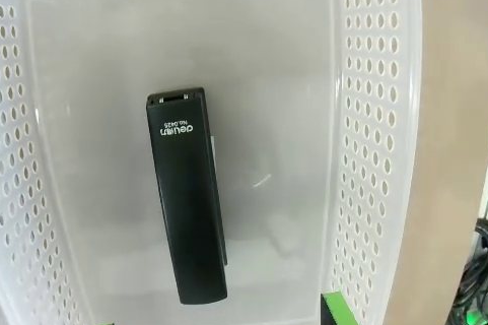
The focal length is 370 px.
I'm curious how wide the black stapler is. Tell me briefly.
The black stapler: about 1.2 in.
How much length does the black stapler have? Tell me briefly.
About 4.6 in.
